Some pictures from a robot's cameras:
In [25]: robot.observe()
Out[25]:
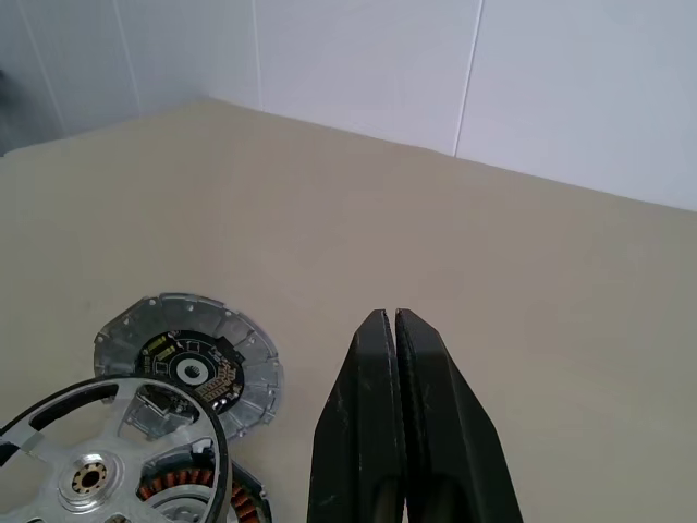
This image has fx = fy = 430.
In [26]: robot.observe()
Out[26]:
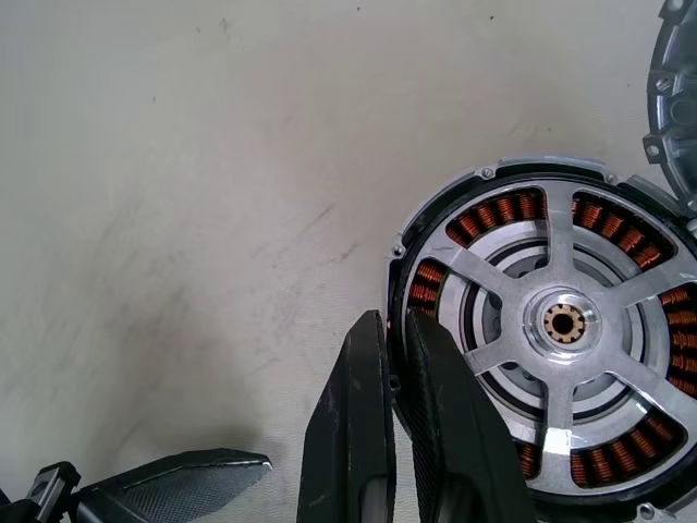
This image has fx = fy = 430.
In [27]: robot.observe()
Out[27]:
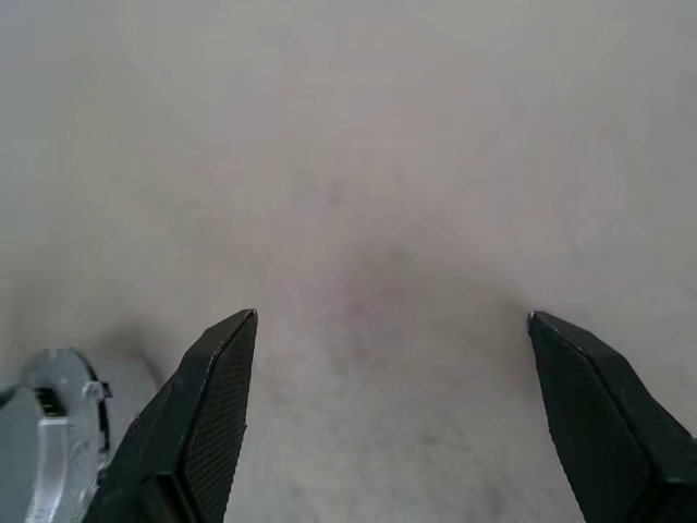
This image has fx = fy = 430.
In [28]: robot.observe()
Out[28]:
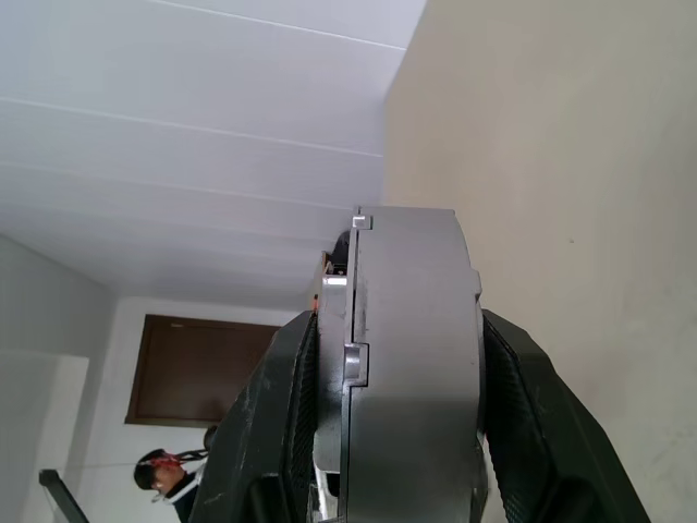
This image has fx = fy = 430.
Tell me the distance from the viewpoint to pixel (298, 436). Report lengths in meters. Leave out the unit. 0.067
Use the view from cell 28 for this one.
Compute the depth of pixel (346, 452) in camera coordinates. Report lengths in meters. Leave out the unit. 0.075
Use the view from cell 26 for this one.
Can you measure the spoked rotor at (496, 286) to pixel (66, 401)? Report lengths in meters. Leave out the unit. 0.205
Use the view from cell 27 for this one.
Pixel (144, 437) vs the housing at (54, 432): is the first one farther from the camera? no
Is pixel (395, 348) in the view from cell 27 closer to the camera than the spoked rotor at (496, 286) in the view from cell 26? no
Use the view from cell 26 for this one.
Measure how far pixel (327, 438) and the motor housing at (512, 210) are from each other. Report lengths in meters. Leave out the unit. 0.066
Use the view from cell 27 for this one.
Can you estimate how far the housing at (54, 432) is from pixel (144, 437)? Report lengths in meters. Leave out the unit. 0.122
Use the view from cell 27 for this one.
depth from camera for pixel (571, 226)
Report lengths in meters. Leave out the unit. 0.103
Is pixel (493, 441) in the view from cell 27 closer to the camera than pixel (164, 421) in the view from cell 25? yes
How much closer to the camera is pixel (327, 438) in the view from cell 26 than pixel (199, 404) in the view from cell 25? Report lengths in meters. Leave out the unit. 0.113
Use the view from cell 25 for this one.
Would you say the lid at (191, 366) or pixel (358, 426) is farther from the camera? lid at (191, 366)
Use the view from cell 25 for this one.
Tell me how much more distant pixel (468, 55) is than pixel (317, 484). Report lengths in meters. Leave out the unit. 0.456
